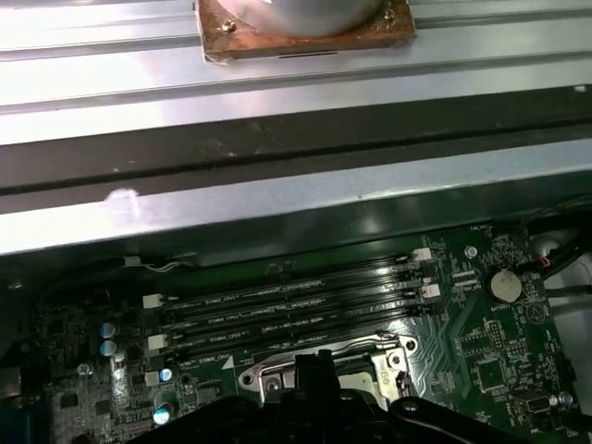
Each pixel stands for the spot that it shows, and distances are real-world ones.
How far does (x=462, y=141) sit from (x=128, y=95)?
0.235m

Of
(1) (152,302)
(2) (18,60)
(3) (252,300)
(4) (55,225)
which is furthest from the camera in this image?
(2) (18,60)

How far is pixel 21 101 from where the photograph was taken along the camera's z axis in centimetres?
23.3

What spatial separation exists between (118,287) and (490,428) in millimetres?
182

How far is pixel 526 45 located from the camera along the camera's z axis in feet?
0.953

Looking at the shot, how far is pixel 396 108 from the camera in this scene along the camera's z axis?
71 mm

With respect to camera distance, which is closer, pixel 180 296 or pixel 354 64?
pixel 180 296

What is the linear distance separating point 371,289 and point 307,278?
0.124ft

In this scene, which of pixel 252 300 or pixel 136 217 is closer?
pixel 136 217

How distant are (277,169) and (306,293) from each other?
0.151 m

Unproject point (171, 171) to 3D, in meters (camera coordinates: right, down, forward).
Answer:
(-0.021, -0.009, 0.064)

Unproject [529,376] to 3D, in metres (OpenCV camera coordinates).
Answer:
(0.140, 0.090, 0.216)

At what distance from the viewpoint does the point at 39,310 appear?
192 mm

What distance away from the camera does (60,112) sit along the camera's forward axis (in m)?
0.235

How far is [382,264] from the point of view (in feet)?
0.711

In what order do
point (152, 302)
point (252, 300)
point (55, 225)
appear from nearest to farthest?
point (55, 225) → point (152, 302) → point (252, 300)

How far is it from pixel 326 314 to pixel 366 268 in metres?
0.036

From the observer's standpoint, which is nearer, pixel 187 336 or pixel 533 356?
pixel 187 336

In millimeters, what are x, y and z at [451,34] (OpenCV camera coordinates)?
(124, -150, 285)

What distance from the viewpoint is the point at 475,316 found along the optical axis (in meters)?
0.220

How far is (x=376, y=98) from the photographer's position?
0.266m

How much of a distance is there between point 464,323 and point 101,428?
20.8 centimetres

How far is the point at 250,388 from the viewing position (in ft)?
0.643
